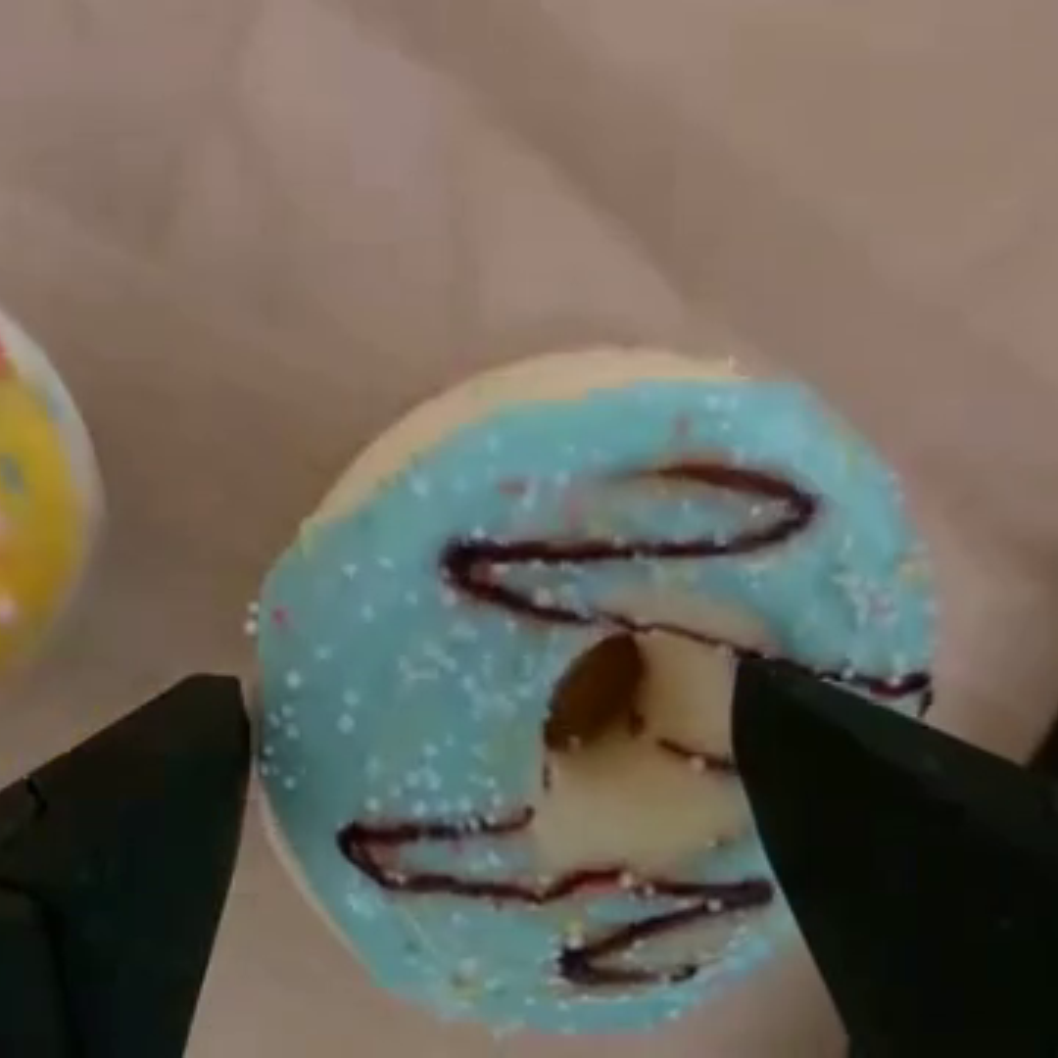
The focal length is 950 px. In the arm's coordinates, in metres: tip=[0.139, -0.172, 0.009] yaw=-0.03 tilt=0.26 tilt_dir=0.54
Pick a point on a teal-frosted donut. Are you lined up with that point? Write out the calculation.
Teal-frosted donut: pixel (630, 498)
Where the gripper would land: (494, 695)
Error right in the picture ≈ 0.009 m
Error up in the picture ≈ 0.024 m
Picture right, in the arm's axes = (cos(yaw), sin(yaw)) = (cos(-0.03), sin(-0.03)) = (1.000, -0.030)
Picture up, in the arm's axes = (-sin(yaw), cos(yaw)) = (0.030, 1.000)
Move = error right · picture right + error up · picture up = 0.009 · (1.000, -0.030) + 0.024 · (0.030, 1.000) = (0.010, 0.024) m
New position = tip + move = (0.139, -0.172) + (0.010, 0.024) = (0.149, -0.148) m
Distance to move = √(0.010² + 0.024²) = 0.026 m
Lined up (within 0.02 m)? 0.026 ≥ 0.02, so no
